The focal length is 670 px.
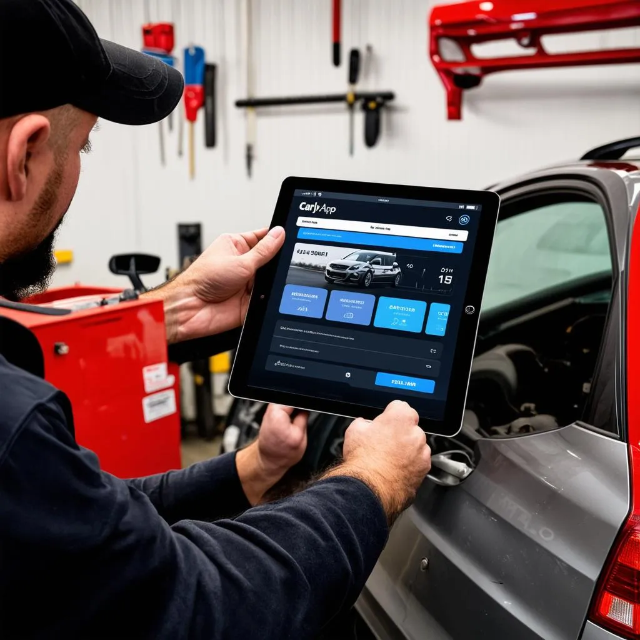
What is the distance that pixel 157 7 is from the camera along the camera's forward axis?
3635 mm

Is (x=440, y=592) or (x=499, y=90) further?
(x=499, y=90)

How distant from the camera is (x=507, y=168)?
9.43ft

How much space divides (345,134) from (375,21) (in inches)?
20.6

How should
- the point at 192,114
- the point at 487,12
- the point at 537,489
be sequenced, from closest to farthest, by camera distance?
1. the point at 537,489
2. the point at 487,12
3. the point at 192,114

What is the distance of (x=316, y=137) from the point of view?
11.0 feet

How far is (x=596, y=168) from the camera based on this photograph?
1.33 m

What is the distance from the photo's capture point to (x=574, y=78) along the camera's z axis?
2643mm

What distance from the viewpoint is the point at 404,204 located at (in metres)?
1.15

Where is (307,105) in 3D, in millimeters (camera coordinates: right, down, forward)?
(-61, -1077, 3346)

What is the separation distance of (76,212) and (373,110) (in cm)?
195

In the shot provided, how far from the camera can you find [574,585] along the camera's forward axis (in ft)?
3.02

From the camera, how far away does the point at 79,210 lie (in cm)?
398

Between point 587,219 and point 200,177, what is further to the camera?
point 200,177

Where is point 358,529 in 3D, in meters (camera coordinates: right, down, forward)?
(0.05, 0.27, 0.85)

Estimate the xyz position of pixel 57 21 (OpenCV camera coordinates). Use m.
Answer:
(-0.28, -0.31, 0.70)

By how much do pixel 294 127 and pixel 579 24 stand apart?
1685 millimetres

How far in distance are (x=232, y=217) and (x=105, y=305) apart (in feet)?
5.62

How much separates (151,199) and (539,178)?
9.19 feet

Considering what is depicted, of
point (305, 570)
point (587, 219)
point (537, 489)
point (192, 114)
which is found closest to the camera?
point (305, 570)

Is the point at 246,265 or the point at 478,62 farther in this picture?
the point at 478,62

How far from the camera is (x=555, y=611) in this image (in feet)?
3.08

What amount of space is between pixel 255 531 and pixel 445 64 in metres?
2.10
